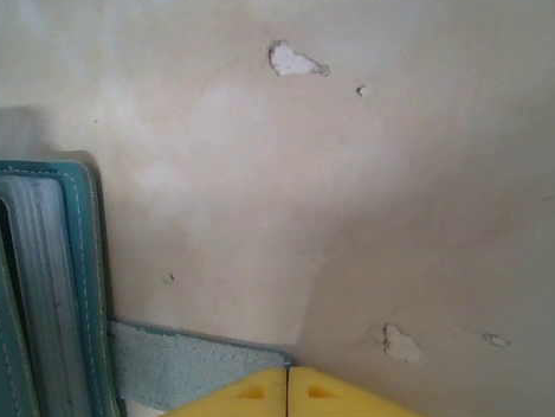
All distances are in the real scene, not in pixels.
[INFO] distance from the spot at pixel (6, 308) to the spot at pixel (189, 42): 7.0 cm
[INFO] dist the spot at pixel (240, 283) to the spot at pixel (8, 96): 8.1 cm
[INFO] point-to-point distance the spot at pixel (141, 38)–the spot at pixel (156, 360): 7.4 cm
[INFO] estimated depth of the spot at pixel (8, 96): 12.2 cm
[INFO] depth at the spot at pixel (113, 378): 12.1 cm
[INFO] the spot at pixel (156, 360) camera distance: 11.2 cm
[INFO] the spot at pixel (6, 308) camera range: 10.3 cm
